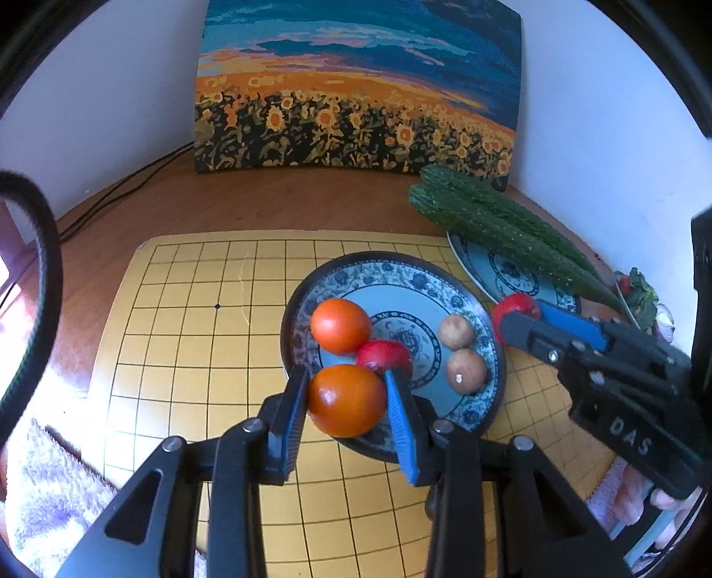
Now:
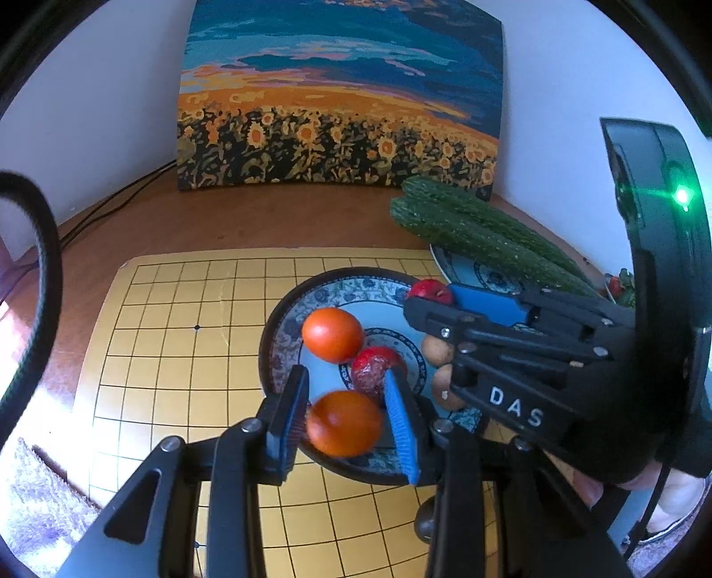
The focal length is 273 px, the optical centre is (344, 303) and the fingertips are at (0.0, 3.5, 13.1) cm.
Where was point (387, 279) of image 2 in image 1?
[405, 264]
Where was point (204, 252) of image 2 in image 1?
[222, 232]
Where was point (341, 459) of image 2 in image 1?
[356, 437]
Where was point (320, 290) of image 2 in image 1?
[340, 272]
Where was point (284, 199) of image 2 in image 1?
[302, 182]
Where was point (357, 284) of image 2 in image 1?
[376, 268]
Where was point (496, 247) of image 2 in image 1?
[511, 238]
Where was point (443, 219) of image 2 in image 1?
[461, 208]
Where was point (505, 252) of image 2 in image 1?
[519, 243]
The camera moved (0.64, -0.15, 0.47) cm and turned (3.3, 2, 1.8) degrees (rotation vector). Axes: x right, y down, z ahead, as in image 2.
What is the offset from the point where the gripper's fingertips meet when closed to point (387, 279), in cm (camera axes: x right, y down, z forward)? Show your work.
Match in image 1: (405, 264)
Lens distortion: small
Corrected for the turn = (405, 264) rotated by (-3.3, -2, -1.8) degrees = (394, 278)
Shift in x = 394 − 387 = 7 px, too small to triangulate
Estimated depth ≈ 20.3 cm
Right of the camera = (x − centre x) × depth ÷ focal length = (387 − 344) × 20.3 ÷ 273 = 3.2 cm
Down from the camera = (y − centre y) × depth ÷ focal length = (279 − 303) × 20.3 ÷ 273 = -1.8 cm
Offset = (right, down, depth) − fingertips = (3.2, -1.8, 20.3) − (0.0, 3.5, 13.1) = (3.2, -5.3, 7.2) cm
Between the fingers? no
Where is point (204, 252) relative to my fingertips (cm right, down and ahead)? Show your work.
Match in image 1: (222, 232)
Lens distortion: too large to triangulate
Estimated depth ≈ 20.9 cm
Right of the camera ≈ -12.0 cm
Down from the camera ≈ -4.4 cm
Offset = (right, down, depth) − fingertips = (-12.0, -4.4, 20.9) − (0.0, 3.5, 13.1) = (-12.0, -7.9, 7.8) cm
Between the fingers? no
